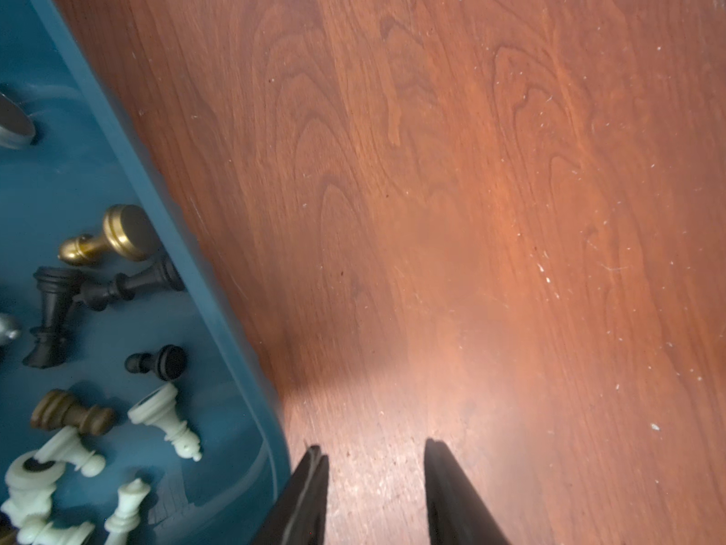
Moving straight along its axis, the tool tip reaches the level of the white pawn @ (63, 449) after 1 inch.
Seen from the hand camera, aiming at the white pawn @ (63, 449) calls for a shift down.
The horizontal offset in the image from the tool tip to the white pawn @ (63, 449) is 6 inches to the left.
